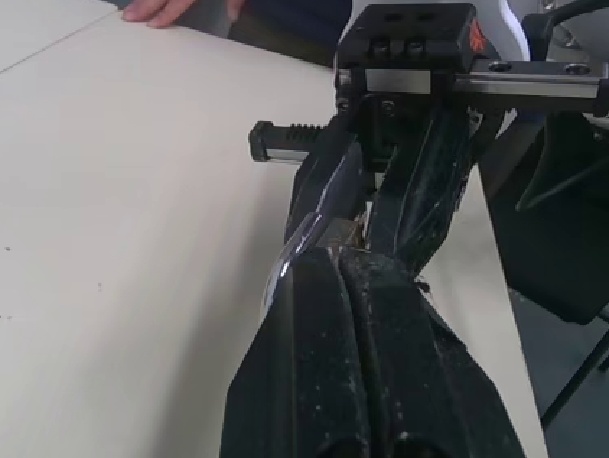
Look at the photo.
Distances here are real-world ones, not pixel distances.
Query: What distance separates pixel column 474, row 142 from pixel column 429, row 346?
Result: 11.2 cm
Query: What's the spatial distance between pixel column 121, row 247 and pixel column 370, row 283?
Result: 23.1 cm
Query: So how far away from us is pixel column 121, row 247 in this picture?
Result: 28.5 cm
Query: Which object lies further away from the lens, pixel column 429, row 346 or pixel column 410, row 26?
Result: Pixel column 410, row 26
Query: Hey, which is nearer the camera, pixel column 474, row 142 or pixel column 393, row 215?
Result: Pixel column 393, row 215
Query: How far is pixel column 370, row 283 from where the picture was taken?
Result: 7.8 cm
